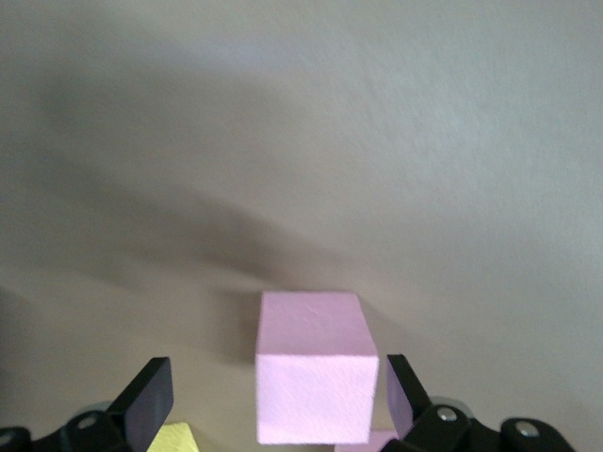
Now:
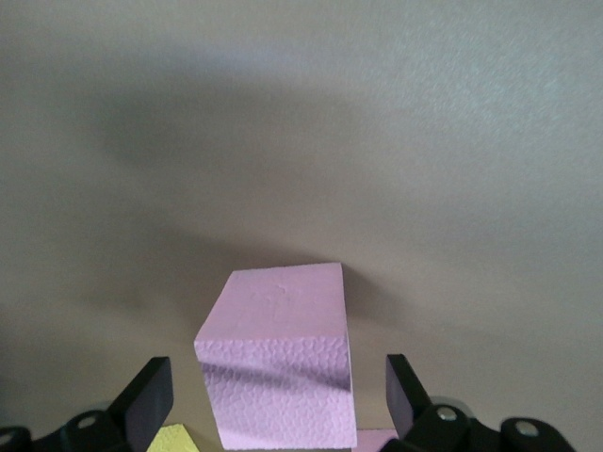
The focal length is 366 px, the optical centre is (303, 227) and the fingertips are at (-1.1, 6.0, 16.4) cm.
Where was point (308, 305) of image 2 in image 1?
[340, 329]
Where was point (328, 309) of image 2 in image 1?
[357, 333]
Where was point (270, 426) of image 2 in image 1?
[303, 424]
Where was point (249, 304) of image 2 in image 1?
[291, 325]
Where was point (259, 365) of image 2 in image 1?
[308, 375]
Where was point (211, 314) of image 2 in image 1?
[262, 332]
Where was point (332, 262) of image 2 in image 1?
[347, 291]
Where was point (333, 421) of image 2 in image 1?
[353, 422]
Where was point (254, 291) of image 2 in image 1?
[291, 313]
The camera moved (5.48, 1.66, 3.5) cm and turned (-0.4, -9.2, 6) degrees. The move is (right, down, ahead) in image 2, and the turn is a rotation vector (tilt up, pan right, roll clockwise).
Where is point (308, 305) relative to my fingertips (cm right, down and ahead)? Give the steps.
Same point in image 1: (340, 329)
Lens distortion: small
With the camera's turn undone = (340, 329) rotated by (0.4, 9.2, -6) degrees = (411, 322)
Parallax in x = 411 - 308 = 103 px
Pixels from centre = 411 - 303 = 108 px
Depth = (focal length * move right - pixels from centre * move ahead) / parallax = (366 * 5.48 - 108 * 3.5) / 103 = (2005.68 - 378) / 103 = 1627.68 / 103 = 15.8 cm
Right of the camera = (x - centre x) * depth / focal length = (308 - 303) * 15.8 / 366 = 0.2 cm
Down from the camera = (y - centre y) * depth / focal length = (305 - 227) * 15.8 / 366 = 3.4 cm
Offset = (right, down, depth) - fingertips = (0.2, 3.4, 15.8) - (-1.1, 6.0, 16.4) = (1.3, -2.6, -0.6) cm
Would the fingertips close on that exact spot? no
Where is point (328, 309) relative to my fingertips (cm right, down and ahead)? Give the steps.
Same point in image 1: (357, 333)
Lens distortion: small
With the camera's turn undone = (357, 333) rotated by (0.4, 9.2, -6) degrees = (430, 325)
Parallax in x = 430 - 328 = 102 px
Pixels from centre = 430 - 303 = 127 px
Depth = (focal length * move right - pixels from centre * move ahead) / parallax = (366 * 5.48 - 127 * 3.5) / 102 = (2005.68 - 444.5) / 102 = 1561.18 / 102 = 15.3 cm
Right of the camera = (x - centre x) * depth / focal length = (328 - 303) * 15.3 / 366 = 1.0 cm
Down from the camera = (y - centre y) * depth / focal length = (309 - 227) * 15.3 / 366 = 3.4 cm
Offset = (right, down, depth) - fingertips = (1.0, 3.4, 15.3) - (-1.1, 6.0, 16.4) = (2.1, -2.6, -1.1) cm
Would the fingertips close on that exact spot? no
